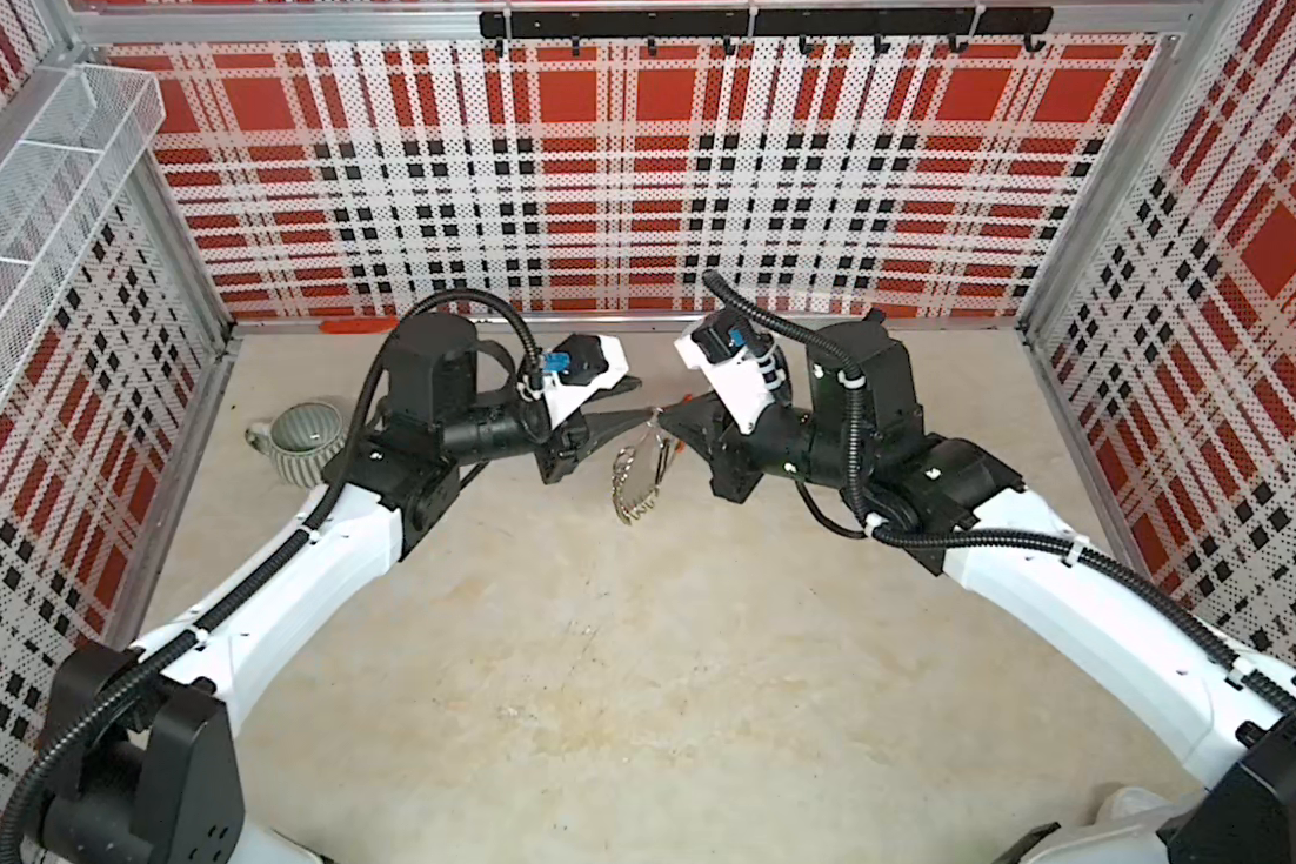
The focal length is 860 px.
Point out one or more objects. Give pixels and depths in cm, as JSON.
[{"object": "white wire basket", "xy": [98, 129], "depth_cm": 91.9}, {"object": "black hook rail", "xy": [650, 28], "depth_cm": 91.0}]
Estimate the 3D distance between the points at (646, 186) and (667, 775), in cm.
71.4
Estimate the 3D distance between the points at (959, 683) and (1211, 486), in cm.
35.5
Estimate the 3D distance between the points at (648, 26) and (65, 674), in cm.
78.6
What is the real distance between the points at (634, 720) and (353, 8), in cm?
81.0
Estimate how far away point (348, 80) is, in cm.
100.4
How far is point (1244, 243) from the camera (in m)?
0.886
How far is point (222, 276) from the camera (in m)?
1.229
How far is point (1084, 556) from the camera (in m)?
0.504
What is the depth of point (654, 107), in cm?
104.1
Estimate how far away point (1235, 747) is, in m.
0.425
